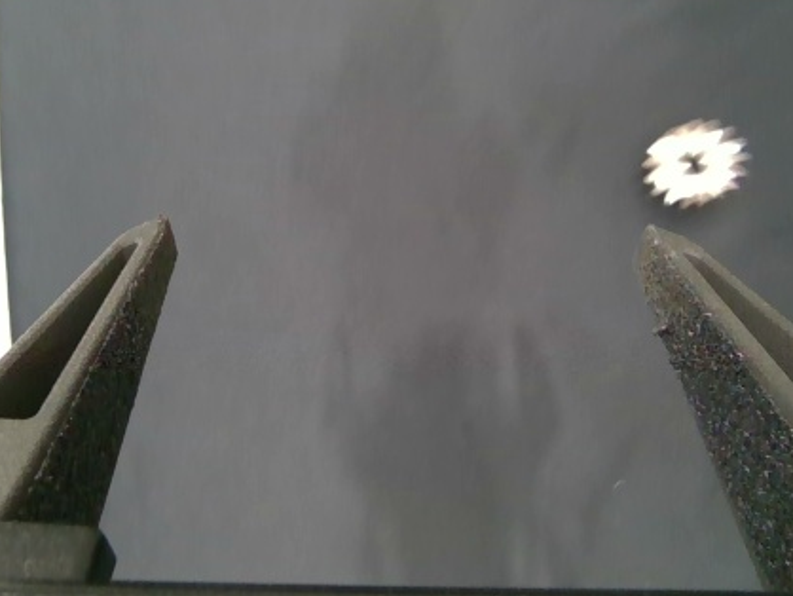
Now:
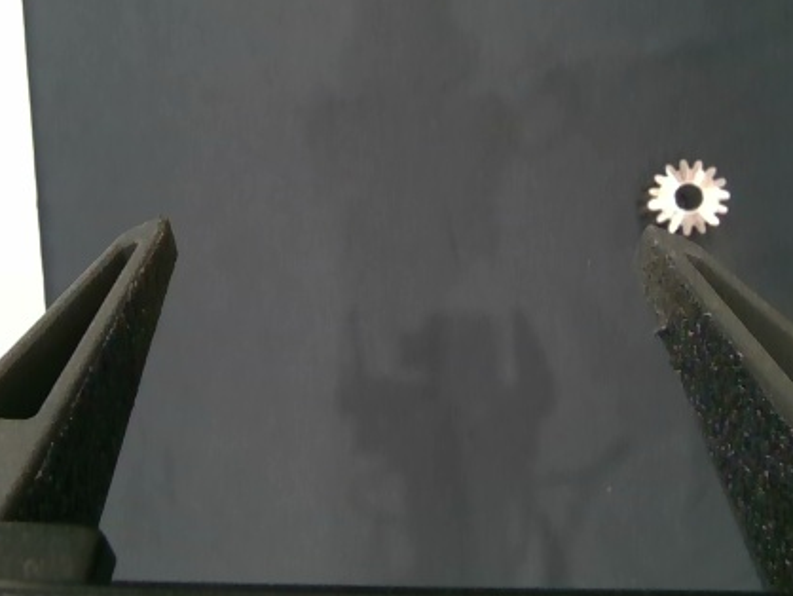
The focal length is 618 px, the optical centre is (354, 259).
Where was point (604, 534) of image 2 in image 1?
[613, 535]
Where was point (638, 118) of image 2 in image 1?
[632, 88]
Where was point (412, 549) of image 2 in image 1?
[407, 557]
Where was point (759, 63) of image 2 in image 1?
[760, 25]
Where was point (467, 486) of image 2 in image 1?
[464, 487]
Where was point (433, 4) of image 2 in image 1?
out of view
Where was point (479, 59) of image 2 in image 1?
[462, 34]
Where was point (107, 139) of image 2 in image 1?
[77, 132]
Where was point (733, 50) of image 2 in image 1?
[730, 12]
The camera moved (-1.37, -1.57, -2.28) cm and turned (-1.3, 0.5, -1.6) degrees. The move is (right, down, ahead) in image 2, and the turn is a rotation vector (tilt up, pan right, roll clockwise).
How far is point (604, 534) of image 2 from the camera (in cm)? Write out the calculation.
Match in image 1: (613, 535)
Lens distortion: small
Corrected for the turn = (613, 535) rotated by (1.3, -0.5, 1.6) degrees = (597, 524)
Shift in y = 524 - 534 = -10 px
Pixels from centre = 524 - 259 = 265 px
Depth = (focal length * move down - pixels from centre * move ahead) / shift = (618 * (-1.57) - 265 * (-2.28)) / (-10) = (-970.26 - (-604.2)) / (-10) = -366.06 / (-10) = 36.6 cm
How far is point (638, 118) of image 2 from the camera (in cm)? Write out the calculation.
Match in image 1: (632, 88)
Lens distortion: small
Corrected for the turn = (632, 88) rotated by (1.3, -0.5, 1.6) degrees = (632, 81)
Shift in y = 81 - 118 = -37 px
Pixels from centre = 81 - 259 = -178 px
Depth = (focal length * move down - pixels from centre * move ahead) / shift = (618 * (-1.57) - (-178) * (-2.28)) / (-37) = (-970.26 - 405.84) / (-37) = -1376.1 / (-37) = 37.2 cm
